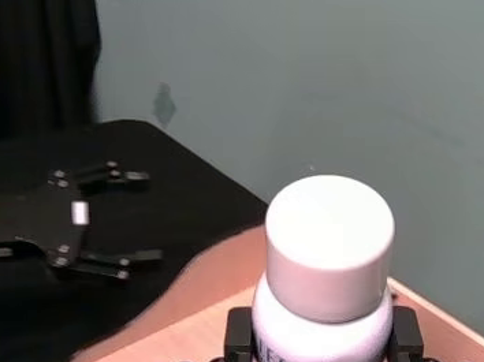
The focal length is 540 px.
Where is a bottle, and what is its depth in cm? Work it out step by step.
Pixel: (321, 316)
Edges: (253, 308), (391, 310)
Size in the image = √((391 - 253)² + (310 - 308)²) = 138 px
Real size ≈ 3.7 cm
Distance from the camera = focal length · real size / size in the image = 540 · 3.7 / 138 = 14.5 cm
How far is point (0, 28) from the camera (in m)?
0.907
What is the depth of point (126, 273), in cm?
37.7
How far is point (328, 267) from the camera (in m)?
0.127
